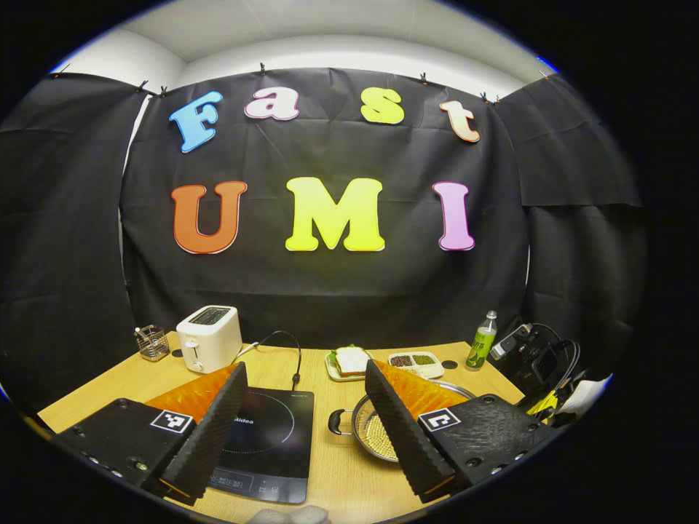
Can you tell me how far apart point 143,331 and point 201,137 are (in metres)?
0.822

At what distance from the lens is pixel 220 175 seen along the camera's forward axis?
2.228ft

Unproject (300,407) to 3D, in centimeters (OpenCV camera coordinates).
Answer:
(-8.3, 32.5, 36.7)

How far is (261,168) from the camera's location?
0.704 metres

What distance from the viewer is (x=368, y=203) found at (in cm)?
76.6

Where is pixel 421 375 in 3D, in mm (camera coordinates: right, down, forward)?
(190, 316, 497)

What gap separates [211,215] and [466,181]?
0.977 m

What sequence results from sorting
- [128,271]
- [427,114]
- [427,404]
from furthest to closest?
[427,114] > [128,271] > [427,404]

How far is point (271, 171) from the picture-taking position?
0.710 m

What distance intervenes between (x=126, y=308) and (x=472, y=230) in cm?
139.2

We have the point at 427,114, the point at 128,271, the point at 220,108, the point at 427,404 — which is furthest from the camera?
the point at 427,114

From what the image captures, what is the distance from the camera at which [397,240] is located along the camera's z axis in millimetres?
781

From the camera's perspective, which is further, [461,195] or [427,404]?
[461,195]

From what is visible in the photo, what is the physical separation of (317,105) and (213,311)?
93.4 centimetres

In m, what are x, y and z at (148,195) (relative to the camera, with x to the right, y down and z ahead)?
(-0.766, -0.308, 0.615)

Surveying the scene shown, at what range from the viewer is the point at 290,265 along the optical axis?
73.3cm

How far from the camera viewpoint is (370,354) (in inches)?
23.88

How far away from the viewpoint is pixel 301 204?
73.3cm

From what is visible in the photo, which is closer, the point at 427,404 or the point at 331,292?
the point at 427,404

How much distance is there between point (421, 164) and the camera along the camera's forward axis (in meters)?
0.788

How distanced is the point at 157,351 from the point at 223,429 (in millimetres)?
636

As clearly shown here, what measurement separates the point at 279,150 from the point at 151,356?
2.851ft
